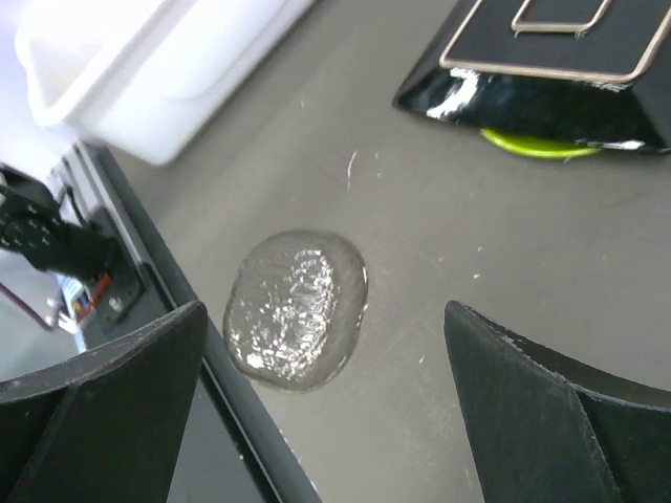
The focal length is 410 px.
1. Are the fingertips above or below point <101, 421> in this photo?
above
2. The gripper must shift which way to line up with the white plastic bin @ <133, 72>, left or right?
left
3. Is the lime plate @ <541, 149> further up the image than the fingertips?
yes
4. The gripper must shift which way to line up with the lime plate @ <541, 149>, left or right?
right
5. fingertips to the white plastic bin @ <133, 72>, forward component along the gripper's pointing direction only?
33.9 cm
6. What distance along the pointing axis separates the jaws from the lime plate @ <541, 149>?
16.3 cm
